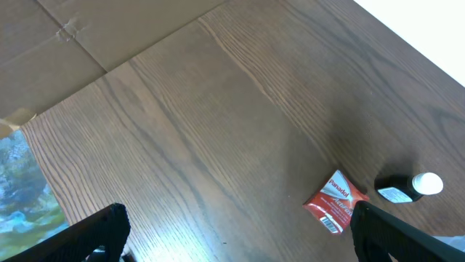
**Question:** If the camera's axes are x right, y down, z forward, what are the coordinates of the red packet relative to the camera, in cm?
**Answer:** (16.4, 12.2, 39.5)

